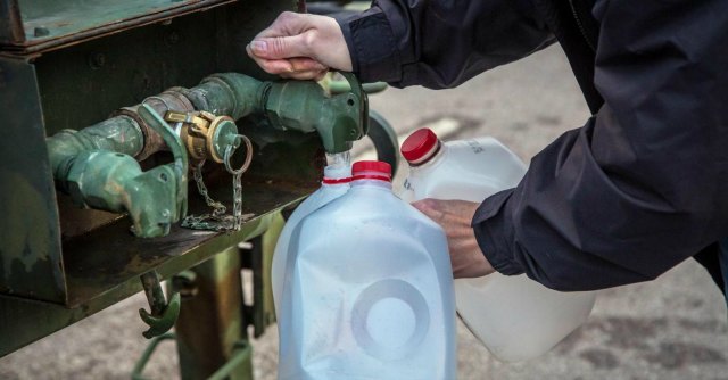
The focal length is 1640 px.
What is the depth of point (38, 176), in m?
1.461
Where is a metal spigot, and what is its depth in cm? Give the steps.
Pixel: (320, 112)
Endpoints: (264, 99), (366, 122)
Apparent size = √((366 − 264)² + (122 − 99)²) = 105 px
Real size ≈ 11.4 cm
Depth = focal length × real size ÷ apparent size = 1640 × 11.4 ÷ 105 = 178.1 cm
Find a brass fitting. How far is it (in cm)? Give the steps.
Pixel: (205, 133)
Endpoints: (164, 117), (237, 146)
Apparent size = √((237 − 164)² + (146 − 117)²) = 79 px
Real size ≈ 7.7 cm
Depth = focal length × real size ÷ apparent size = 1640 × 7.7 ÷ 79 = 159.8 cm
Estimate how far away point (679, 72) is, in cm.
152.5
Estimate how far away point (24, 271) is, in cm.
150.3
